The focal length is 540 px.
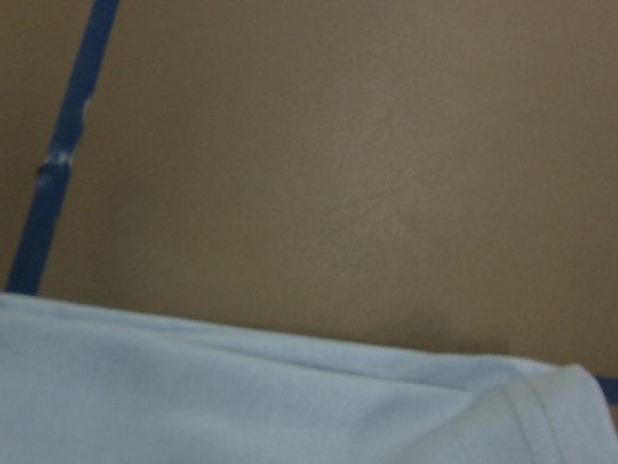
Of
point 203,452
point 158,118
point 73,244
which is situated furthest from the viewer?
point 158,118

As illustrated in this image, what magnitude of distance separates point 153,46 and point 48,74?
0.143 ft

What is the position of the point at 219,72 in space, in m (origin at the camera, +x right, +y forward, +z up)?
(-0.038, 0.227, 0.068)

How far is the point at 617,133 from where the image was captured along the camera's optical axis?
0.260 m

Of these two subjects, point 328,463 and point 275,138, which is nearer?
point 328,463

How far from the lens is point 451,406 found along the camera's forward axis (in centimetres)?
17.8

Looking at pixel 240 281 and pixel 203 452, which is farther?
pixel 240 281

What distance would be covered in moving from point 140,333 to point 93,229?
1.65 inches

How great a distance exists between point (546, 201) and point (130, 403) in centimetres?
18.4

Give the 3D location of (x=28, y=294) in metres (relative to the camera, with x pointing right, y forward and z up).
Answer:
(-0.090, 0.171, -0.020)

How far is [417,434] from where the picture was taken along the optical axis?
0.173 metres

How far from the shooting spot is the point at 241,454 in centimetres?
16.2

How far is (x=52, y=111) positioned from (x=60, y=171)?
0.088 feet

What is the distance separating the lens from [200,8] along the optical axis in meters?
0.241

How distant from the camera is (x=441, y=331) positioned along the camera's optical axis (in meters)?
0.196

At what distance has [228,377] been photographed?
17.2 cm

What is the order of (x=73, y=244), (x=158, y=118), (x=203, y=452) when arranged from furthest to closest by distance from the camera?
(x=158, y=118)
(x=73, y=244)
(x=203, y=452)

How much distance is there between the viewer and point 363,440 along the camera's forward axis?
0.170 m

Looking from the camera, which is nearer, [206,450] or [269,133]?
[206,450]

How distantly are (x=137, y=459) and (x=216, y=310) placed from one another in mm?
52

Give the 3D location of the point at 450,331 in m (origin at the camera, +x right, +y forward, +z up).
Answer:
(0.052, 0.197, -0.036)

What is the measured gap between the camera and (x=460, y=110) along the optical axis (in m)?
0.246

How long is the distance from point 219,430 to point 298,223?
79 mm
